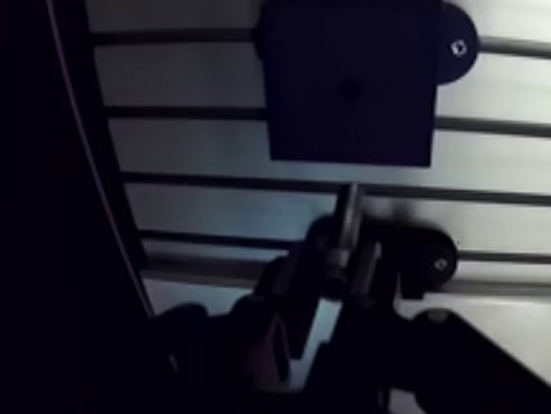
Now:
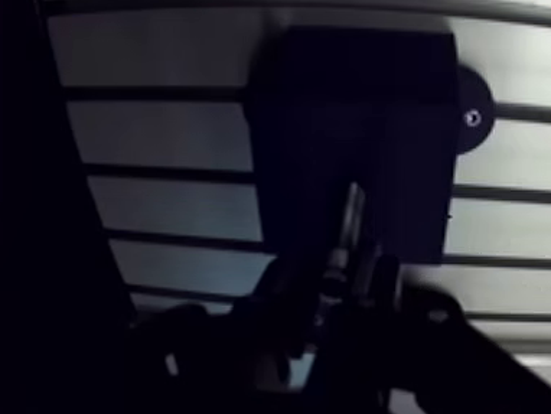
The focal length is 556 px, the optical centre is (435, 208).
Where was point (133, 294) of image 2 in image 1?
[145, 241]
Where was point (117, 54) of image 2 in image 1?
[144, 0]
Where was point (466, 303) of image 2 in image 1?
[459, 241]
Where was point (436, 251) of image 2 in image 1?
[426, 153]
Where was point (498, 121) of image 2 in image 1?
[481, 55]
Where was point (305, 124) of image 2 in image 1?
[310, 31]
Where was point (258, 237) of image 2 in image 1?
[272, 172]
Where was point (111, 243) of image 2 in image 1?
[127, 187]
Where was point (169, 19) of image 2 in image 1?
out of view
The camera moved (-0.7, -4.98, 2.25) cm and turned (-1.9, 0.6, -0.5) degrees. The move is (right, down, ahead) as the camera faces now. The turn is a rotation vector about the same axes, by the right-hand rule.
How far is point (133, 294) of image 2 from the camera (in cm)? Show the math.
Match in image 1: (145, 241)
Lens distortion: too large to triangulate
Estimated depth ≈ 34.3 cm
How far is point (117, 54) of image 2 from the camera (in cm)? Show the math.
Match in image 1: (144, 0)
Lens distortion: too large to triangulate
Estimated depth ≈ 23.4 cm
